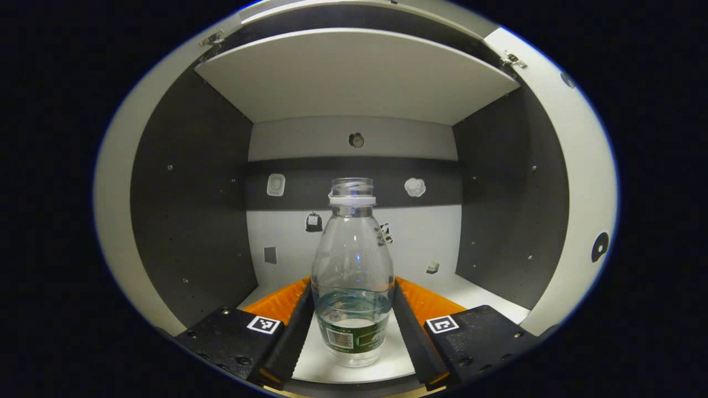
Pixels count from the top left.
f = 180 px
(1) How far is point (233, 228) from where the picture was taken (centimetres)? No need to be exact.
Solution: 27 cm, roughly.
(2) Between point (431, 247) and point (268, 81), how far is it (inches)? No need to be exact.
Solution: Close to 19 in.
